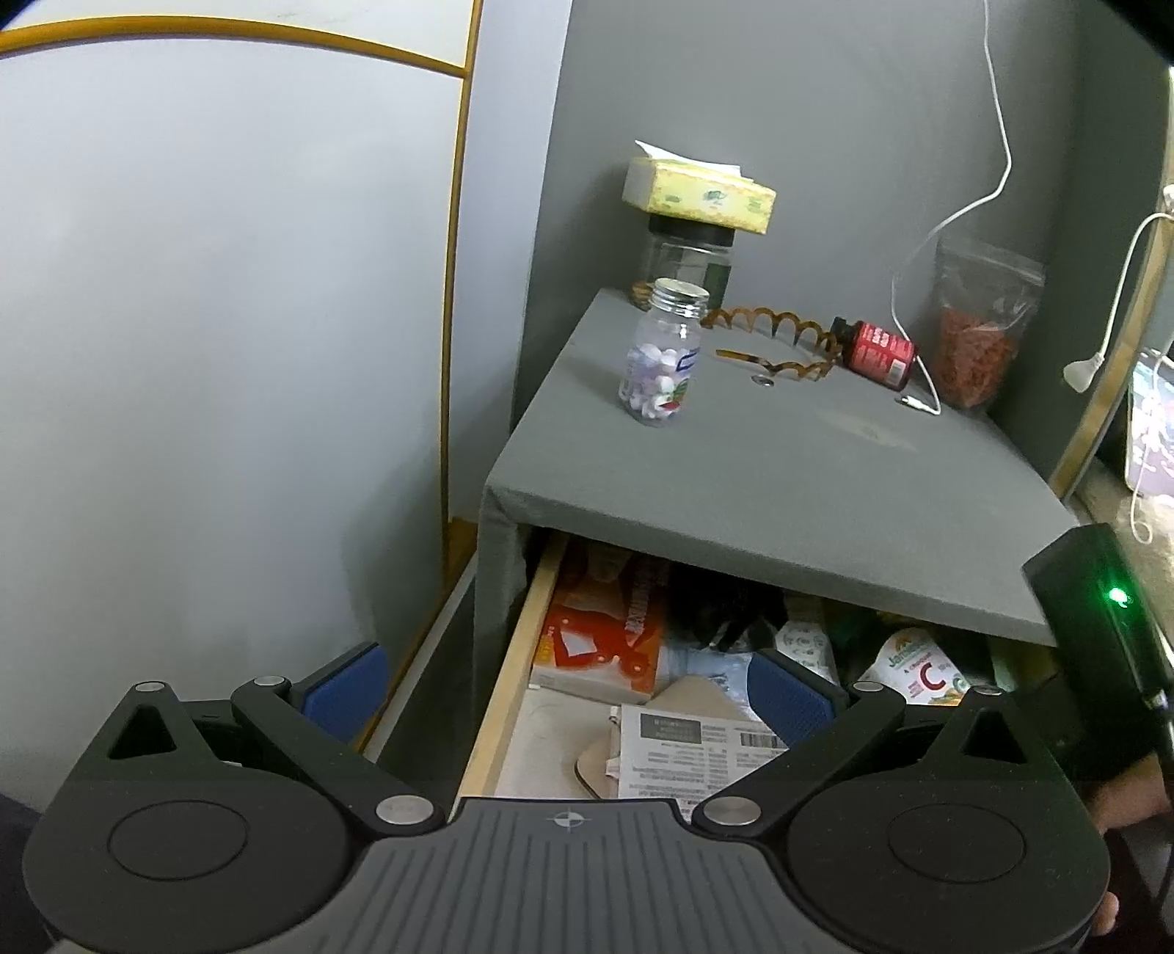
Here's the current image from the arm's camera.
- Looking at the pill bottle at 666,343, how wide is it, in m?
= 0.039
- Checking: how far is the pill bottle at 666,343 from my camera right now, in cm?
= 31.0
